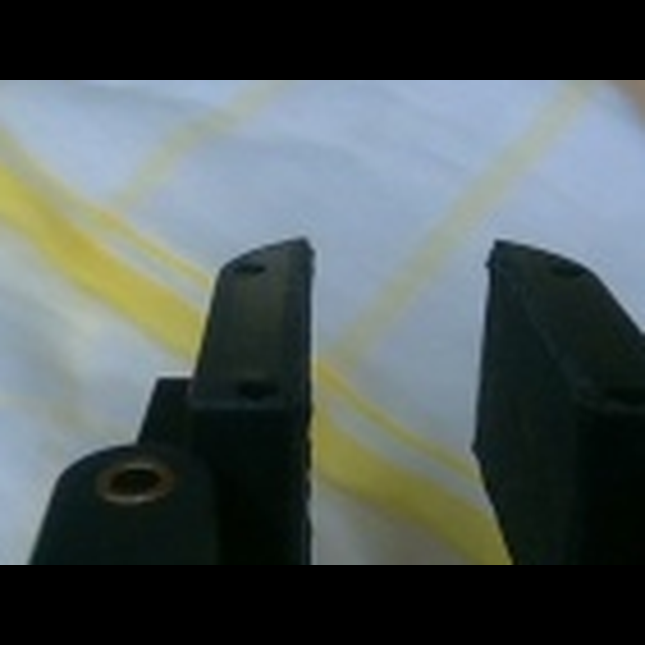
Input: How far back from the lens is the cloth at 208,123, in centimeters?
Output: It's roughly 19.0 cm from the lens.
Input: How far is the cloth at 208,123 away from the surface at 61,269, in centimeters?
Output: About 4.2 cm, straight-line.
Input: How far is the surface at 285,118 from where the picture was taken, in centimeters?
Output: Approximately 19.2 cm.
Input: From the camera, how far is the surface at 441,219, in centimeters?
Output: 18.1 cm or so.
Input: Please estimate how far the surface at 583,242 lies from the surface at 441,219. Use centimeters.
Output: About 2.6 cm.
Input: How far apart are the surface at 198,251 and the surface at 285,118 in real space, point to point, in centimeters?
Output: About 3.5 cm, straight-line.
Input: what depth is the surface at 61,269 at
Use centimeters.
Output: About 17.0 cm from the camera.
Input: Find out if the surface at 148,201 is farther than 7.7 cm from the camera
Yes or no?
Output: yes
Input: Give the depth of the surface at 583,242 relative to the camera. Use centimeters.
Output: Close to 18.1 cm.
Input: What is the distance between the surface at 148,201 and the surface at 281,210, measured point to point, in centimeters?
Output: About 2.4 cm, straight-line.
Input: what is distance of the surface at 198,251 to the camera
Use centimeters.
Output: Roughly 17.4 cm from the viewpoint.
